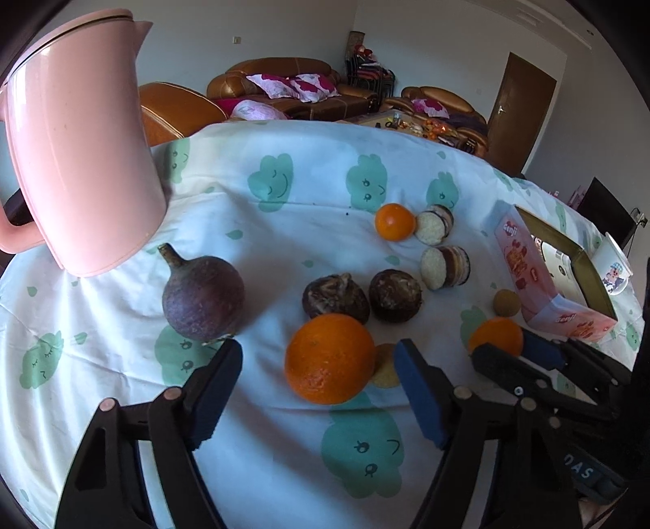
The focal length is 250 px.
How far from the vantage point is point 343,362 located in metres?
0.10

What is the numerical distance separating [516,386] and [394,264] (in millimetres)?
133

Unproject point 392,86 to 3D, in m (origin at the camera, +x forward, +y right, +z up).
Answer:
(3.037, 1.233, 3.148)

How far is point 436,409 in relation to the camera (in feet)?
0.20

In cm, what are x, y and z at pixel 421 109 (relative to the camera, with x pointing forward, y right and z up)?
(256.0, 139.2, 227.0)

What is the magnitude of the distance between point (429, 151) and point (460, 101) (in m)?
3.89

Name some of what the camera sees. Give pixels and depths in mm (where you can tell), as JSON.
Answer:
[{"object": "big orange", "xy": [328, 359], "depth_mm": 105}, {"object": "small yellow fruit", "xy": [386, 367], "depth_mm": 121}, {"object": "pink kettle", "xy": [77, 146]}, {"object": "purple round fruit", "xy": [202, 298], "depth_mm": 113}, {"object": "white tablecloth", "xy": [284, 228], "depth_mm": 210}]

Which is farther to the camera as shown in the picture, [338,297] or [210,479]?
[338,297]

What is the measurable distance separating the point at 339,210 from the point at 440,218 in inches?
3.83

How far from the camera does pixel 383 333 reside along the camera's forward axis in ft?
0.52

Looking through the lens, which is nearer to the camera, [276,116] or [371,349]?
[371,349]

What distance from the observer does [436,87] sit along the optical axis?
2728 mm

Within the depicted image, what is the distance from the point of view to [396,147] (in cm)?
23.4

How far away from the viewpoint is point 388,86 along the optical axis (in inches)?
117.46

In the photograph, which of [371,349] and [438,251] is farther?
[438,251]

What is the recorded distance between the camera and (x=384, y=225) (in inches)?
7.86

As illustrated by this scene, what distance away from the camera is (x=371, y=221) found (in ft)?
0.76
